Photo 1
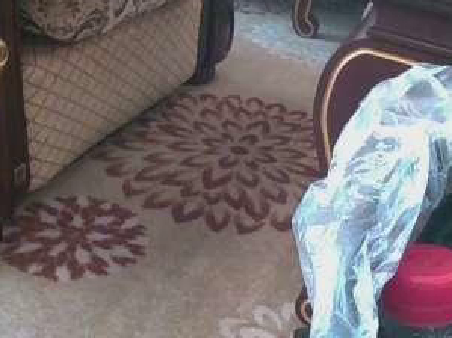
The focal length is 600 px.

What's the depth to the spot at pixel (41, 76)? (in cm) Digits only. 90.3
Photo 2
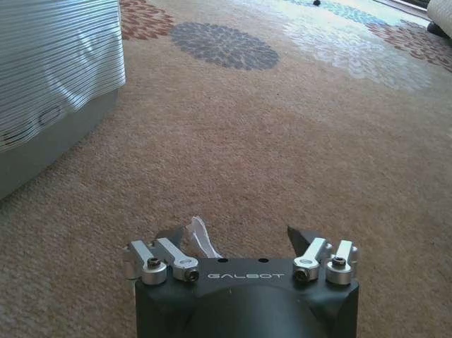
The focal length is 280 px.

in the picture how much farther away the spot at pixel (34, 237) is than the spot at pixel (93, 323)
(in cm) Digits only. 4.2
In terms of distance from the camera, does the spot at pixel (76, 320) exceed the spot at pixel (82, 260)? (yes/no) no
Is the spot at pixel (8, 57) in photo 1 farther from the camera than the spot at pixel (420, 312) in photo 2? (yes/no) yes
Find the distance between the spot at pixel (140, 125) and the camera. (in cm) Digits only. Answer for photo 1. 131.0
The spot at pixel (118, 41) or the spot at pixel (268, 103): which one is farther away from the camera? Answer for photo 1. spot at pixel (268, 103)
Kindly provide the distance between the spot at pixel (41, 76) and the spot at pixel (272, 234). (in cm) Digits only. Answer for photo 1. 43.9
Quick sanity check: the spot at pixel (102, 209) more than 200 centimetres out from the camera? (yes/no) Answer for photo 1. no
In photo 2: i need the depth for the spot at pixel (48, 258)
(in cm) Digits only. 27.0
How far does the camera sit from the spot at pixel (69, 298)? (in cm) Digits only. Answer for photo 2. 24.9
